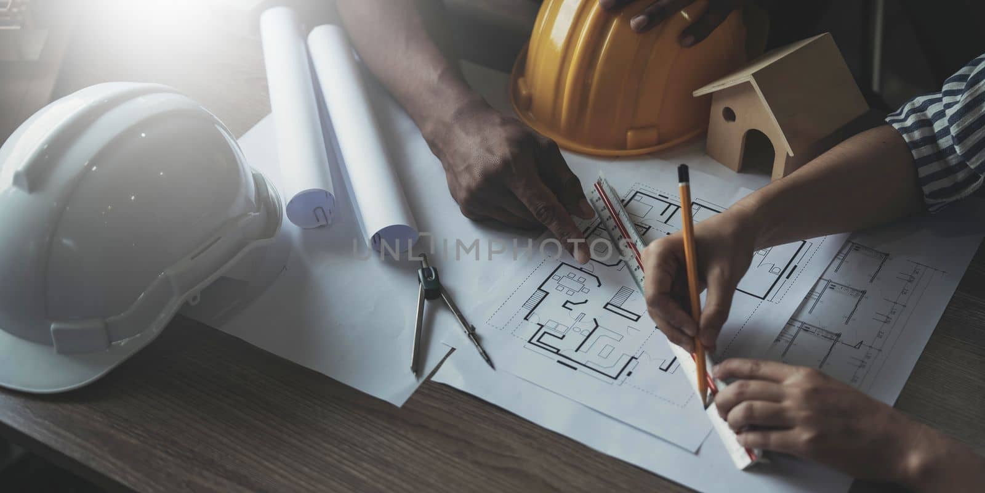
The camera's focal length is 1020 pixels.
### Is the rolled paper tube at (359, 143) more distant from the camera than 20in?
Yep

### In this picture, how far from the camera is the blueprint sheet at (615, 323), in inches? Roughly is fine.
32in

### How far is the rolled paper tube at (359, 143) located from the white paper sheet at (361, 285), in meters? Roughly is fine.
0.15m

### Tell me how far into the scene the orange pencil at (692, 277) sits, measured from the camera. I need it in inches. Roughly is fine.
29in

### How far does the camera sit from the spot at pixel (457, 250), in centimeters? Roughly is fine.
90cm

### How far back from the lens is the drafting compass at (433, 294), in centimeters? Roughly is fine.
85cm

